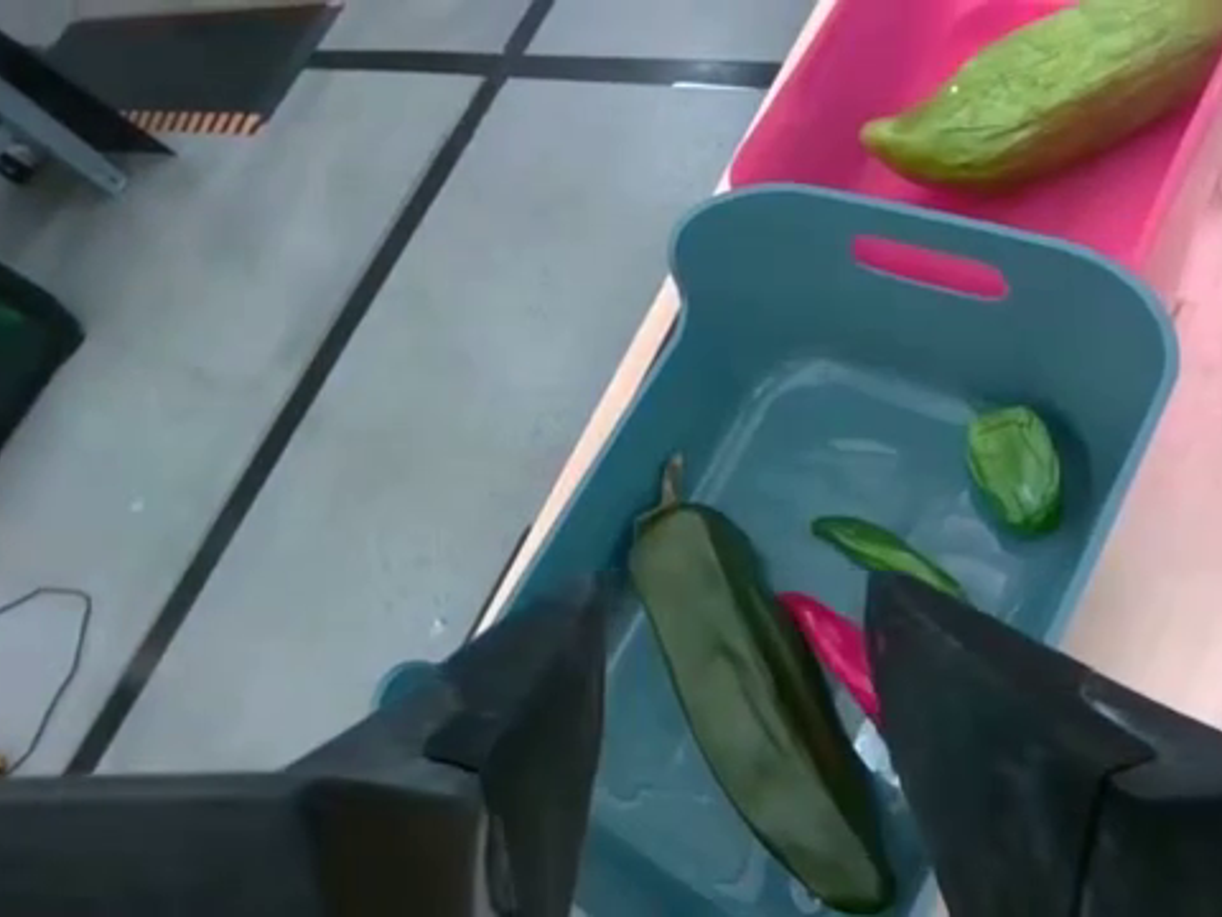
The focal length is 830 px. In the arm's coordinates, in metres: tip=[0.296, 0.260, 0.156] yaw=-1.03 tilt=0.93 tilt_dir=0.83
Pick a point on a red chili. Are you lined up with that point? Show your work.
Red chili: at (836, 648)
Spot straight below the gripper: (897, 789)
Offset right in the image: about -0.011 m
Offset up in the image: about 0.039 m
Image right, in the arm's axes = (cos(yaw), sin(yaw)) = (cos(-1.03), sin(-1.03)) = (0.515, -0.857)
Image up, in the arm's axes = (-sin(yaw), cos(yaw)) = (0.857, 0.515)
Move = offset right * image right + offset up * image up = -0.011 * (0.515, -0.857) + 0.039 * (0.857, 0.515) = (0.028, 0.030) m
Target = tip + move = (0.296, 0.260) + (0.028, 0.030) = (0.324, 0.290) m
Distance to move = sqrt(0.028^2 + 0.030^2) = 0.041 m
Lined up (within 0.02 m)? 0.041 >= 0.02, so no
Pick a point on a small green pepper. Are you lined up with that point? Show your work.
Small green pepper: at (1014, 472)
Spot straight below the gripper: (897, 789)
Offset right in the image: about 0.048 m
Offset up in the image: about 0.081 m
Image right, in the arm's axes = (cos(yaw), sin(yaw)) = (cos(-1.03), sin(-1.03)) = (0.515, -0.857)
Image up, in the arm's axes = (-sin(yaw), cos(yaw)) = (0.857, 0.515)
Move = offset right * image right + offset up * image up = 0.048 * (0.515, -0.857) + 0.081 * (0.857, 0.515) = (0.094, 0.001) m
Target = tip + move = (0.296, 0.260) + (0.094, 0.001) = (0.390, 0.261) m
Distance to move = sqrt(0.094^2 + 0.001^2) = 0.094 m
Lined up (within 0.02 m)? 0.094 >= 0.02, so no
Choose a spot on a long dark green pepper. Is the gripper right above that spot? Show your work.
Long dark green pepper: at (754, 689)
Spot straight below the gripper: (897, 789)
Offset right in the image: about -0.031 m
Offset up in the image: about 0.024 m
Image right, in the arm's axes = (cos(yaw), sin(yaw)) = (cos(-1.03), sin(-1.03)) = (0.515, -0.857)
Image up, in the arm's axes = (-sin(yaw), cos(yaw)) = (0.857, 0.515)
Move = offset right * image right + offset up * image up = -0.031 * (0.515, -0.857) + 0.024 * (0.857, 0.515) = (0.005, 0.039) m
Target = tip + move = (0.296, 0.260) + (0.005, 0.039) = (0.301, 0.299) m
Distance to move = sqrt(0.005^2 + 0.039^2) = 0.039 m
Lined up (within 0.02 m)? 0.039 >= 0.02, so no
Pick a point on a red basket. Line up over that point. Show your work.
Red basket: at (818, 138)
Spot straight below the gripper: (897, 789)
Offset right in the image: about 0.010 m (measured in the arm's xy plane; from this camera angle, the point appears left of the landing spot)
Offset up in the image: about 0.216 m
Image right, in the arm's axes = (cos(yaw), sin(yaw)) = (cos(-1.03), sin(-1.03)) = (0.515, -0.857)
Image up, in the arm's axes = (-sin(yaw), cos(yaw)) = (0.857, 0.515)
Move = offset right * image right + offset up * image up = 0.010 * (0.515, -0.857) + 0.216 * (0.857, 0.515) = (0.190, 0.103) m
Target = tip + move = (0.296, 0.260) + (0.190, 0.103) = (0.486, 0.363) m
Distance to move = sqrt(0.190^2 + 0.103^2) = 0.216 m
Lined up to begin with (within 0.02 m)? 0.216 >= 0.02, so no
